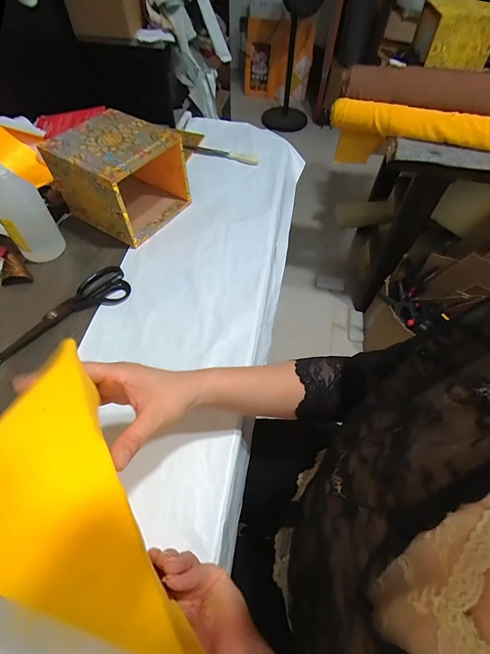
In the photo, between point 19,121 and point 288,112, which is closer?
point 19,121

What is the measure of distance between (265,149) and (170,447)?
0.760m

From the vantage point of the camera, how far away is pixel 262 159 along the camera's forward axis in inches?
31.96

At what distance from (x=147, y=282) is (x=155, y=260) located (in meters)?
0.055

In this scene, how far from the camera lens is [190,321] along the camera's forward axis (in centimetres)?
52.0

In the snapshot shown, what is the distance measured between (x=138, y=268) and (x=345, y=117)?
735 millimetres

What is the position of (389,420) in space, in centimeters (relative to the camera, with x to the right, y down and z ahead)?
(12.5, 8.1, 27.5)

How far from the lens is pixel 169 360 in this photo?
1.615ft

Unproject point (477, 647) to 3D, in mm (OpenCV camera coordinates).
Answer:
(118, 163, 161)

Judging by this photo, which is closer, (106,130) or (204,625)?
(204,625)

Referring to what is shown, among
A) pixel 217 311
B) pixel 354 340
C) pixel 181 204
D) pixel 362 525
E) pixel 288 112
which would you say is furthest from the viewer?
pixel 288 112

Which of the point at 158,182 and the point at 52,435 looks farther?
the point at 158,182

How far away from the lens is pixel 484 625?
6.37 inches

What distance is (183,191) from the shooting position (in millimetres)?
671

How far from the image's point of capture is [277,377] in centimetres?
39.1

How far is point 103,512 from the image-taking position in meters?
0.181

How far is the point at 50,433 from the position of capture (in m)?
0.189

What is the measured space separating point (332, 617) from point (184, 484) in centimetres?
20.8

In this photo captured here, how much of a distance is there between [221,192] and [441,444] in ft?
2.198

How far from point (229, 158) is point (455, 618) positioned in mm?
850

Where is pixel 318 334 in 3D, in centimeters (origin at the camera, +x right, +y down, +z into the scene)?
(31.8, 3.2, 137.2)

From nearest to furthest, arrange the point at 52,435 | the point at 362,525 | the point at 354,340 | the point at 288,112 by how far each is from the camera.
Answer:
the point at 52,435
the point at 362,525
the point at 354,340
the point at 288,112

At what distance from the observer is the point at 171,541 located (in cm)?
36.2
